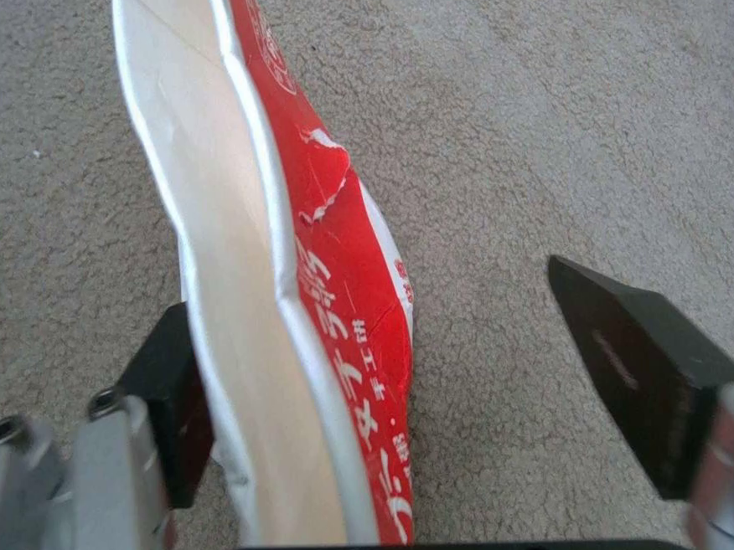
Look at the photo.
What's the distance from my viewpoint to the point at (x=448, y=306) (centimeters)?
17.2 centimeters.
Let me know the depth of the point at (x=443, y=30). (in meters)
0.230 meters.
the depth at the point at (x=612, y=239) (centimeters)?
20.1 centimeters.
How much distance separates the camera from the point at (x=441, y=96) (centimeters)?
21.2 centimeters.
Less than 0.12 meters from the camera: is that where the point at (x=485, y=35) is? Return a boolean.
False
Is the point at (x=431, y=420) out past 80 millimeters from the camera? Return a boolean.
True
